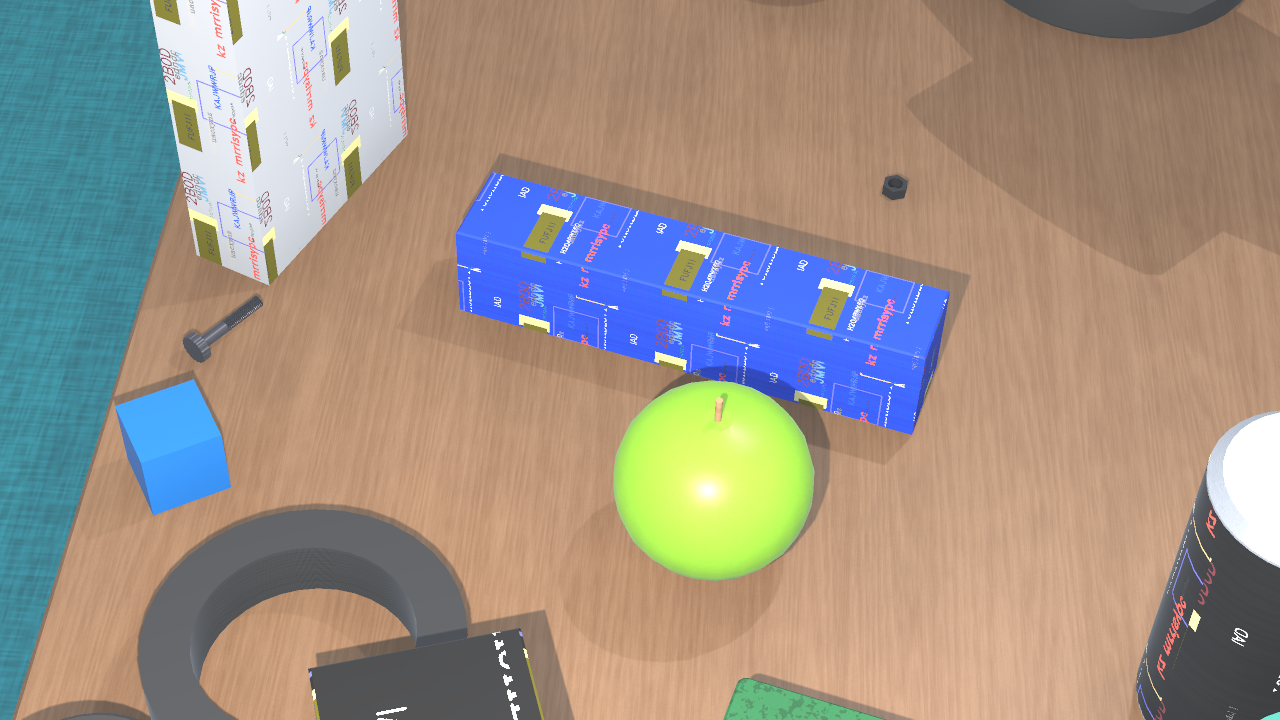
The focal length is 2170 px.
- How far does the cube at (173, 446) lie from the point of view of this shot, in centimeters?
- 77.6 centimetres
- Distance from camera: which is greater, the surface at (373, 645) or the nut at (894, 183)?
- the nut at (894, 183)
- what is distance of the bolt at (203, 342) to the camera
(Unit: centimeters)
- 83.7 centimetres
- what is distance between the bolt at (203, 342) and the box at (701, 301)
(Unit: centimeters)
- 19.4 centimetres
